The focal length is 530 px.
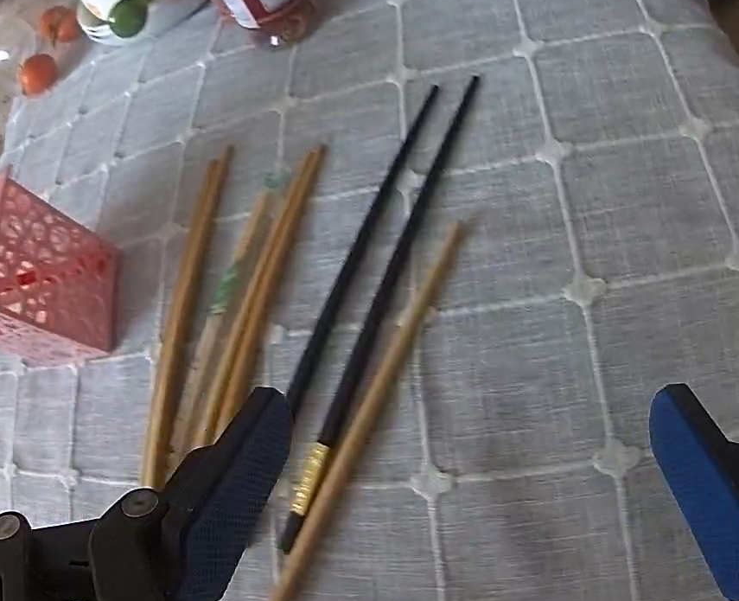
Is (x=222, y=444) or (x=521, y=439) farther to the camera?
(x=521, y=439)

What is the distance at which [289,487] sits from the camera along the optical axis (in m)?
0.22

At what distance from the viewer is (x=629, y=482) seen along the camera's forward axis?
17.0 centimetres

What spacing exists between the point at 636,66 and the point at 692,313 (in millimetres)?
132

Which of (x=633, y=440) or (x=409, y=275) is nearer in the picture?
(x=633, y=440)

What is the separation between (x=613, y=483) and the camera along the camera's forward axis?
0.565 ft

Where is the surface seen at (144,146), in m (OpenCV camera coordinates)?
(-0.157, -0.099, 0.331)

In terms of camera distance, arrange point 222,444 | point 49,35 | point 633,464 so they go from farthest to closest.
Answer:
point 49,35, point 633,464, point 222,444

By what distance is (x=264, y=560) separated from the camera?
21.0 centimetres

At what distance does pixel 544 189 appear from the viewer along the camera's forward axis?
22.3 cm

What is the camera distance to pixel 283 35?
310 millimetres

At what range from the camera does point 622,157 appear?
21.3cm

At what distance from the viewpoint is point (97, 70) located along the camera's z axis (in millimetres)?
399

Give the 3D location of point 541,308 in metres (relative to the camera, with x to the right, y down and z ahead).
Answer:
(0.069, 0.004, 0.206)

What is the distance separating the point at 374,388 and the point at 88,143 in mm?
306

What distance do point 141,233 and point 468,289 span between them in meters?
0.20

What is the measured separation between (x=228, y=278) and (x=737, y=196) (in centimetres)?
24.2

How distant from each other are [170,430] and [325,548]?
0.311 ft

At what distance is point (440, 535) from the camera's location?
0.19m

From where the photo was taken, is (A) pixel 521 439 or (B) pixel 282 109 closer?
(A) pixel 521 439

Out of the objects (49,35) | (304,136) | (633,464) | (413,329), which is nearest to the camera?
(633,464)

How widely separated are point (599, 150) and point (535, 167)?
3.1cm

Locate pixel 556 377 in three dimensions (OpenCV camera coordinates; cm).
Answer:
(7.1, 3.1, 19.5)
